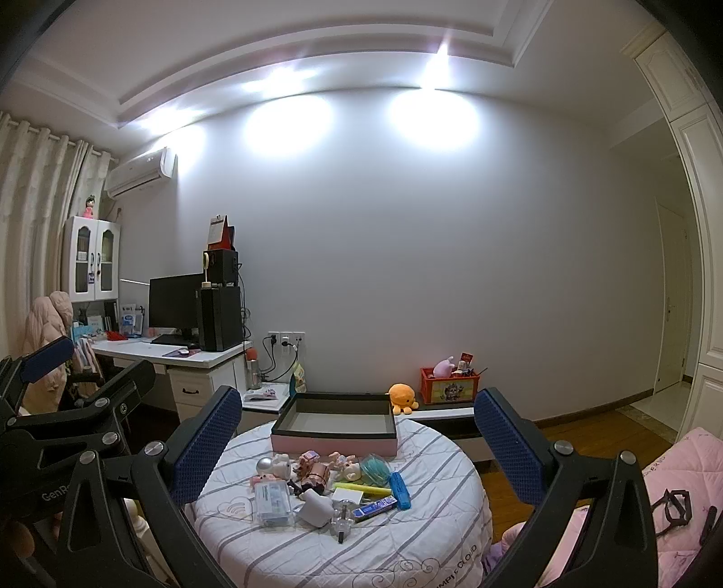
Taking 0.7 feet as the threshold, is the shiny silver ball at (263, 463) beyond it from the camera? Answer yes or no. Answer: Yes.
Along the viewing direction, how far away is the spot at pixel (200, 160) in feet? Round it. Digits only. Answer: 6
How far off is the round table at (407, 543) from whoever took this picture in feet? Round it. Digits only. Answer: 1
